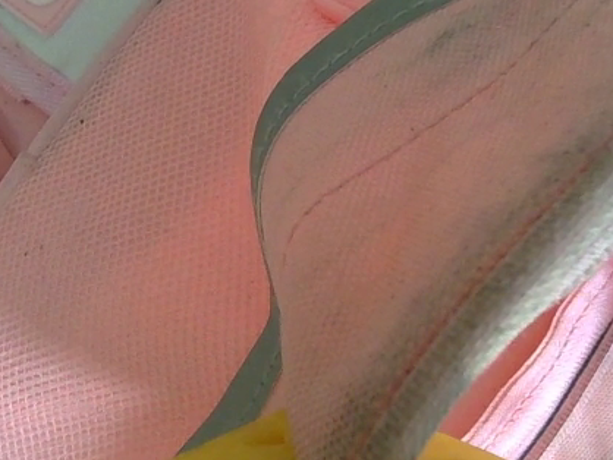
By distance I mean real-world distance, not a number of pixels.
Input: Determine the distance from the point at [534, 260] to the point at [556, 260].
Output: 2 mm
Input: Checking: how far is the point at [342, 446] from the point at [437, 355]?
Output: 15 mm
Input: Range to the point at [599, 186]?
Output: 59 mm
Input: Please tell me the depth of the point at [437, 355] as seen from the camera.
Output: 59 mm
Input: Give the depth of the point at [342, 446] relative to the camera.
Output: 63 mm
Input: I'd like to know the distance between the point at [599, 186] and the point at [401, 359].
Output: 27 mm
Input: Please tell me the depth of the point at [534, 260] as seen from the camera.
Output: 58 mm
